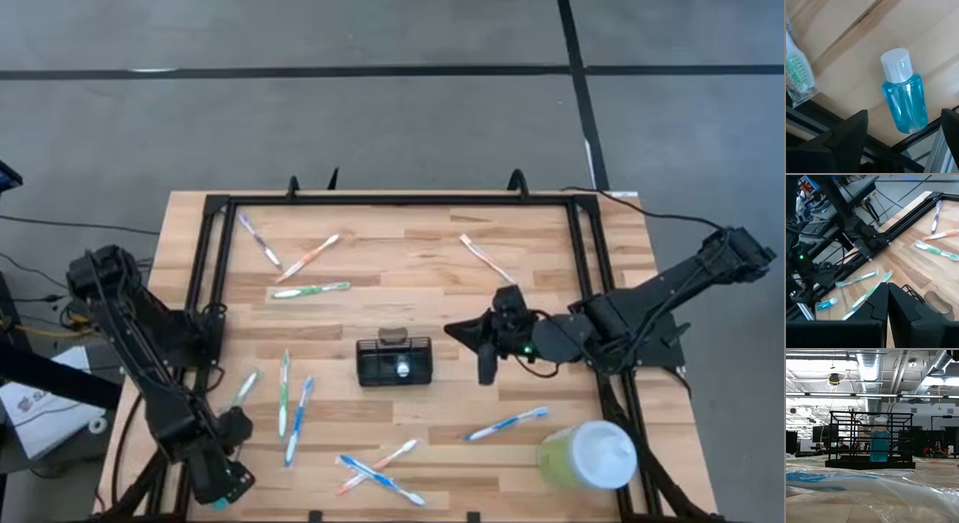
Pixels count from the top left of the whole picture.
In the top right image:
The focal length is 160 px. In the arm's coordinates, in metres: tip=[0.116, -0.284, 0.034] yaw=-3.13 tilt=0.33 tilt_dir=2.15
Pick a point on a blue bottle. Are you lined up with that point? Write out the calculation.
Blue bottle: pixel (902, 98)
Where the gripper would land: (898, 92)
Gap right in the picture ≈ 0.004 m
Gap up in the picture ≈ -0.007 m
Picture right, in the arm's axes = (cos(yaw), sin(yaw)) = (cos(-3.13), sin(-3.13)) = (-1.000, -0.012)
Picture up, in the arm's axes = (-sin(yaw), cos(yaw)) = (0.012, -1.000)
Move = gap right × picture right + gap up × picture up = 0.004 × (-1.000, -0.012) + (-0.007) × (0.012, -1.000) = (-0.004, 0.007) m
Target = tip + move = (0.116, -0.284) + (-0.004, 0.007) = (0.112, -0.277) m
Length of the move = √((-0.004)² + 0.007²) = 0.008 m
Lined up (within 0.02 m)? 0.008 < 0.02, so yes
